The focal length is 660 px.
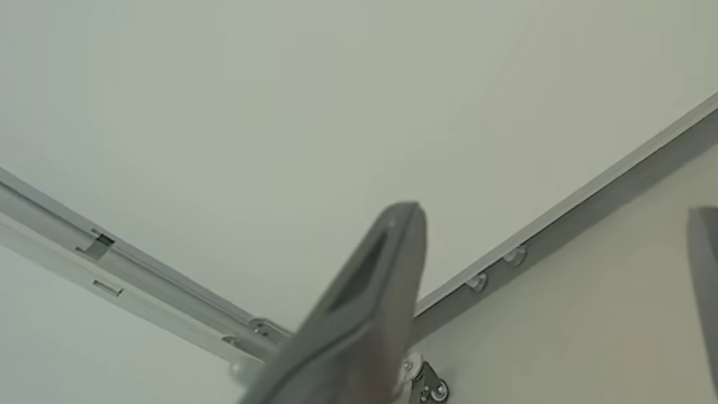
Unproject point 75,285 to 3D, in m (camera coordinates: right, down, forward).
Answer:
(-0.356, 0.106, 0.976)

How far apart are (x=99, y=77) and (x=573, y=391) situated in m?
0.699

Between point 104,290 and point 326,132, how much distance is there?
1.212ft

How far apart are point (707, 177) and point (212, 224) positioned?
0.700 meters

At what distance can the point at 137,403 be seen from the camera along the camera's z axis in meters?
0.942

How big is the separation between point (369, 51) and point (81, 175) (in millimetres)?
459

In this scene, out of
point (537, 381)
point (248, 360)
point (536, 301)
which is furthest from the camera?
point (248, 360)

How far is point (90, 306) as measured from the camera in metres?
0.973

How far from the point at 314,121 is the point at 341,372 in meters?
0.815

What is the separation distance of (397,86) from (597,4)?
26.5 cm

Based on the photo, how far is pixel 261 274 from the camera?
1089 mm

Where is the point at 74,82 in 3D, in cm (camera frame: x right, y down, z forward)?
(-34.4, -15.0, 92.0)

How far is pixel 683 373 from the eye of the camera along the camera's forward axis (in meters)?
0.643

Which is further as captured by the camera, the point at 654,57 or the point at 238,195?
the point at 238,195

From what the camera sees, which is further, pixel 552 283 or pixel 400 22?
pixel 552 283

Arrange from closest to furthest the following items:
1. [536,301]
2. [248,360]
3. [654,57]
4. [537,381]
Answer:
[654,57] → [537,381] → [536,301] → [248,360]

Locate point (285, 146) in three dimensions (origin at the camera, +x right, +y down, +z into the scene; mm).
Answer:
(-93, -73, 922)

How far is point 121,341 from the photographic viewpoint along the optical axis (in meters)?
0.970

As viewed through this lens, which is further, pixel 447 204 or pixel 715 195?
pixel 447 204

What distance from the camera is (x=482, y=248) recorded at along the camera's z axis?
3.196 ft

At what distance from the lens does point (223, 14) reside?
2.684ft

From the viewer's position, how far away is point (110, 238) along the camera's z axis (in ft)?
3.564

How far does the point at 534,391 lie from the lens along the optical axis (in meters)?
0.832
